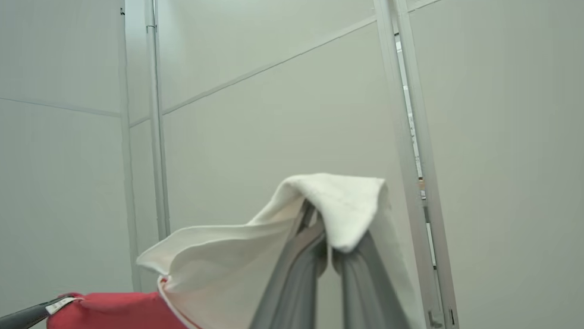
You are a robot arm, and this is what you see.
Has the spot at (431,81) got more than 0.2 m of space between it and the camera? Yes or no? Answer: yes
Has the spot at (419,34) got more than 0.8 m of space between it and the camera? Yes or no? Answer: no
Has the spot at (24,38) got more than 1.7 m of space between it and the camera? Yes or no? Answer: no
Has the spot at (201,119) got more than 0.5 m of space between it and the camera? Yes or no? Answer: yes
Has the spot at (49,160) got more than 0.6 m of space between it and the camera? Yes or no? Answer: yes
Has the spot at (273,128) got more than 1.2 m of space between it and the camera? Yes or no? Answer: no
